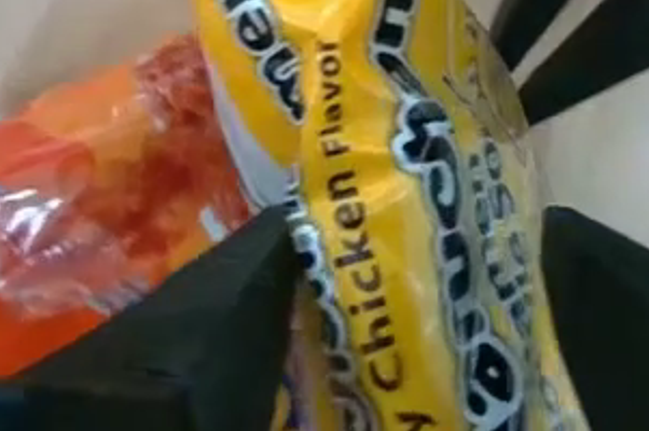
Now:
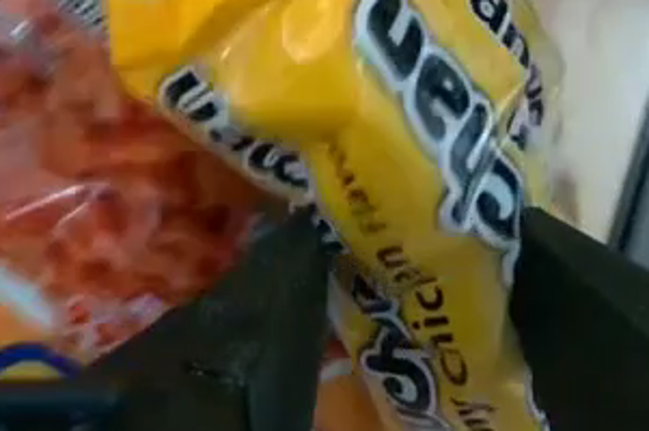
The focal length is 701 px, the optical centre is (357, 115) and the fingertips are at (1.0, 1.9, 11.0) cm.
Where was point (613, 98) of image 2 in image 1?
[629, 147]
